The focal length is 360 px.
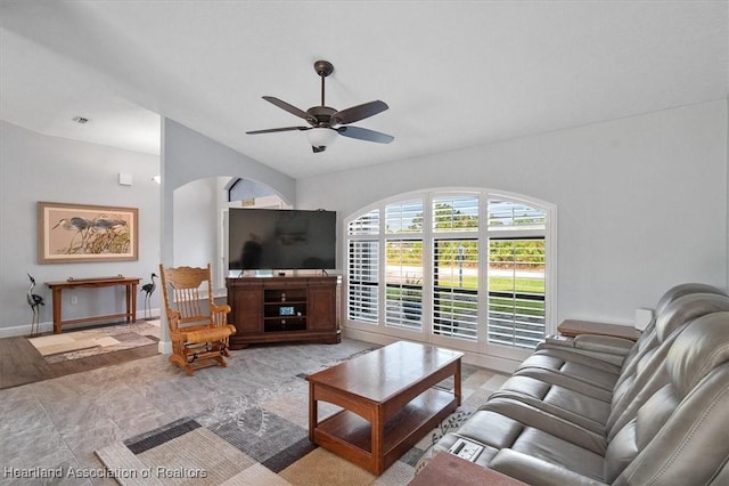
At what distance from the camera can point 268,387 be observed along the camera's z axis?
11.3 feet

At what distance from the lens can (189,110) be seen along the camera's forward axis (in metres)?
4.26

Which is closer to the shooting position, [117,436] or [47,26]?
[117,436]

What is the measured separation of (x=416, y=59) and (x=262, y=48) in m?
1.25

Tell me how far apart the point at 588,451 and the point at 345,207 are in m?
4.26

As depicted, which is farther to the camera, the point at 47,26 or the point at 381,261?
the point at 381,261

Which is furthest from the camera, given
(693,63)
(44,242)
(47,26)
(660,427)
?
(44,242)

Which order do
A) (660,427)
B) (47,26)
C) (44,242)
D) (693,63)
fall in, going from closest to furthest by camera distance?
(660,427), (693,63), (47,26), (44,242)

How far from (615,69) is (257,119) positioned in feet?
11.2

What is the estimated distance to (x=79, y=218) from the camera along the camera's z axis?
5754mm

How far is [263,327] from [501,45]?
409cm

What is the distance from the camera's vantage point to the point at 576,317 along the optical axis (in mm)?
3477

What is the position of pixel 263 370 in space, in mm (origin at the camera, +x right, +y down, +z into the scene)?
(-1092, 1376, 3914)

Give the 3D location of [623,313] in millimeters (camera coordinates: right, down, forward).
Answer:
(2333, 631, 3252)

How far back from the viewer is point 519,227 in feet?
12.4

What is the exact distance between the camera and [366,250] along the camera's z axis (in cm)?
512

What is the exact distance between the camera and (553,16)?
2.20m

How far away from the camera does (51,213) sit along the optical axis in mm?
5492

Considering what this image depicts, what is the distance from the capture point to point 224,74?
3396mm

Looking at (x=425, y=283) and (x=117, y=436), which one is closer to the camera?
(x=117, y=436)

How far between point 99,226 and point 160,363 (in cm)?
323

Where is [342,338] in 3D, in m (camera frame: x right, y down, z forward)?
(-0.32, 1.39, 5.29)

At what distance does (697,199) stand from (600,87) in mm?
1223
